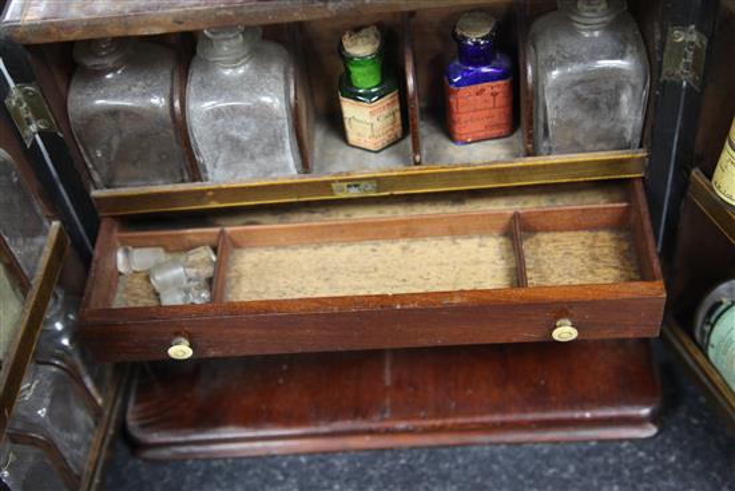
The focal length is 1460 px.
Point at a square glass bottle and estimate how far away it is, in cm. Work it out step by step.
Location: (126, 113)
Edge pixels: (108, 38), (143, 185)
Size in the image = √((143 - 108)² + (185 - 38)²) = 151 px
Actual size ≈ 8.8 cm
Distance from the camera = focal length · actual size / size in the image = 1460 · 8.8 / 151 = 85.1 cm
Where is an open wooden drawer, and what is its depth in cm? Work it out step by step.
Location: (389, 284)
Edge pixels: (84, 304), (658, 268)
Size in the image = √((658 - 84)² + (304 - 268)²) = 575 px
Actual size ≈ 34.1 cm
Distance from the camera = focal length · actual size / size in the image = 1460 · 34.1 / 575 = 86.6 cm
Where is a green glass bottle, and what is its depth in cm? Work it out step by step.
Location: (368, 92)
Edge pixels: (360, 30), (377, 150)
Size in the image = √((377 - 360)² + (150 - 30)²) = 121 px
Actual size ≈ 7.1 cm
Distance from the camera = focal length · actual size / size in the image = 1460 · 7.1 / 121 = 85.7 cm
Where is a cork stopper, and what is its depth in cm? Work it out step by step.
Location: (475, 24)
Edge pixels: (455, 27), (496, 22)
Size in the image = √((496 - 455)² + (27 - 22)²) = 41 px
Actual size ≈ 2.4 cm
Distance from the camera = focal length · actual size / size in the image = 1460 · 2.4 / 41 = 85.5 cm
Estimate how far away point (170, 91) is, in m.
0.84
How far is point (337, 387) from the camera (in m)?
0.97
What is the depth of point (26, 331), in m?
0.79
